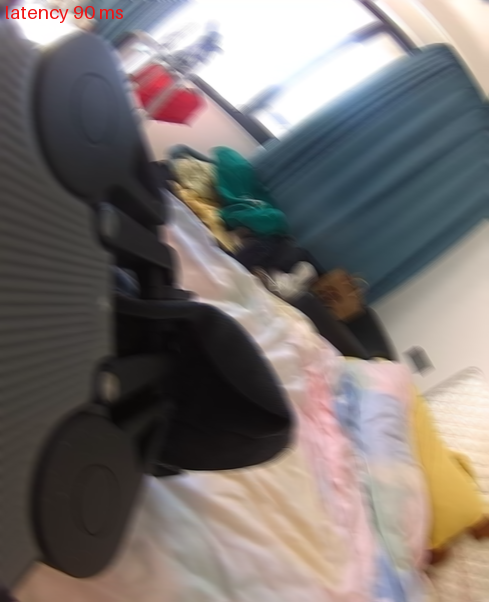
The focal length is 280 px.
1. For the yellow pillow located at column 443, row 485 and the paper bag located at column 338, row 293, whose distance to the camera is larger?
The paper bag is the more distant one.
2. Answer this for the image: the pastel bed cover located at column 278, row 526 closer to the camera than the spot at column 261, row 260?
yes
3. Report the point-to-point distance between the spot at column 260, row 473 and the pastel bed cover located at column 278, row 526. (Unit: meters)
Straight line: 0.090 metres.
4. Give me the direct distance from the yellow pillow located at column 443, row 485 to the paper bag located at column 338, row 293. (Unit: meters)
My estimate is 1.232 metres.
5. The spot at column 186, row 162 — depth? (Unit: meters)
Roughly 1.313 metres.
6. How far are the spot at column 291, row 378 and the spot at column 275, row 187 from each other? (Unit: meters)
Around 1.324 metres, point to point.
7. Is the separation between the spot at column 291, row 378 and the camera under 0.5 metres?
no
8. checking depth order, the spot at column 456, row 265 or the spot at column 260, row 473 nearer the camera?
The spot at column 260, row 473 is the nearer one.
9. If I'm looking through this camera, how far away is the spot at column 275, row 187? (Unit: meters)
1.594 metres.
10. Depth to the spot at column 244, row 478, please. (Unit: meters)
About 0.337 metres from the camera.
